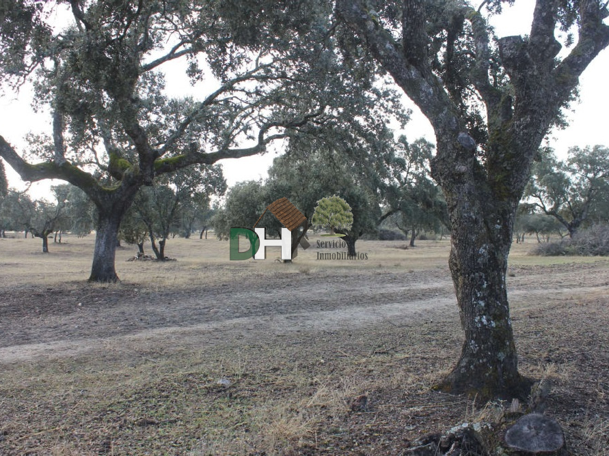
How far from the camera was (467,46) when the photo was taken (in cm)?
749

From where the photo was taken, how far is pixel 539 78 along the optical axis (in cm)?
446

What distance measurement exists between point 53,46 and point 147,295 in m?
7.33

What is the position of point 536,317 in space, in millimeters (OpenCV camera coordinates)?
(4718, 1818, 8463)

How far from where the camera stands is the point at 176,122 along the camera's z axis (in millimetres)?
13943

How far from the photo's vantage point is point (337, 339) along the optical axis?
6.93m

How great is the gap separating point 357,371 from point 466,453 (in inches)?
91.9

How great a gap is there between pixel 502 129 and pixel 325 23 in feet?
23.4

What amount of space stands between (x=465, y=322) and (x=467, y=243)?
33.6 inches

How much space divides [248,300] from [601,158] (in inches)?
1643

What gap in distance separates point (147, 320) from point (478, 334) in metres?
6.66

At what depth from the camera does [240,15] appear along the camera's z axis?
290 inches

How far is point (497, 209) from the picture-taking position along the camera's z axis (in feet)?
14.4

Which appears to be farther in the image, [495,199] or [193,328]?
[193,328]

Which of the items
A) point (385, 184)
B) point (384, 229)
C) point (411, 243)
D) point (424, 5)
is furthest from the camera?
point (384, 229)

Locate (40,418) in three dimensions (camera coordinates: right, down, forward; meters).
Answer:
(-2.49, 1.80, 3.86)

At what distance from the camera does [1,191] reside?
65.8 feet

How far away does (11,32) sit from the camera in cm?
906

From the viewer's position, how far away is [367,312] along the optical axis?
935 centimetres

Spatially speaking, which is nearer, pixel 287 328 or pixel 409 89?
pixel 409 89

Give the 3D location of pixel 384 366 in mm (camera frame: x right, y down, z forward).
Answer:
(1043, 1808, 5397)

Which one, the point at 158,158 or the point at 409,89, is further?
the point at 158,158

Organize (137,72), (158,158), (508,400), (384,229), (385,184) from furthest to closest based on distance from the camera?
(384,229) > (385,184) > (158,158) > (137,72) > (508,400)
